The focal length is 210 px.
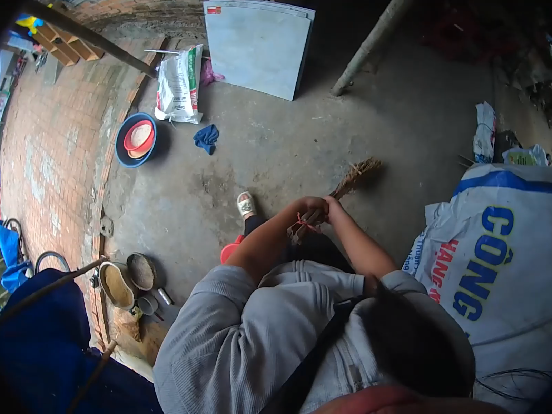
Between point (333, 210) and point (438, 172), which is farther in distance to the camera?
point (438, 172)

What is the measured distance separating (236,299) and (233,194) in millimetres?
1133

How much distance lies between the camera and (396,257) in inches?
50.34

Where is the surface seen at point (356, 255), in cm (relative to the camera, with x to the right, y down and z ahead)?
(17.8, 10.7, 44.1)

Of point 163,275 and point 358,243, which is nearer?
point 358,243

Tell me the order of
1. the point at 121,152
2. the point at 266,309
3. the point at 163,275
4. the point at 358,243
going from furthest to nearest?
the point at 163,275, the point at 121,152, the point at 358,243, the point at 266,309

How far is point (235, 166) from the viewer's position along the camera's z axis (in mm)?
1346

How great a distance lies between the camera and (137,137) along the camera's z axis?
126.9 cm

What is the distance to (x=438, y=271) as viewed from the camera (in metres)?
1.087

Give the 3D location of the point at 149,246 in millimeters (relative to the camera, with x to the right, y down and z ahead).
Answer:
(-979, 301, 1420)

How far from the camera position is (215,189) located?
4.474ft

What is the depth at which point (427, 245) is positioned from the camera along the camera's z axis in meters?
1.156

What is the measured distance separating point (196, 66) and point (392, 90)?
1.305 meters

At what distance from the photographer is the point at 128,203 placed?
4.604 ft

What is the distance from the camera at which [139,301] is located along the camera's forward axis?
4.541ft

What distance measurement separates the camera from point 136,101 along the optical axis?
1291 millimetres

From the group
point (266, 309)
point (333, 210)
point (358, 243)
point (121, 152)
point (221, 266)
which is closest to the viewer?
point (266, 309)

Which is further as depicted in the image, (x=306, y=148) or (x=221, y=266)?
(x=306, y=148)

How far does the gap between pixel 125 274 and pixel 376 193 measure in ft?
6.386

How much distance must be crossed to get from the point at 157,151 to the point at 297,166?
39.08 inches

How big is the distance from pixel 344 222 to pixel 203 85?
4.351ft

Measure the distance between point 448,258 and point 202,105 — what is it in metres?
1.975

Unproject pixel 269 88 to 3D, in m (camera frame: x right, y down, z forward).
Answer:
(-0.046, -0.748, 1.191)
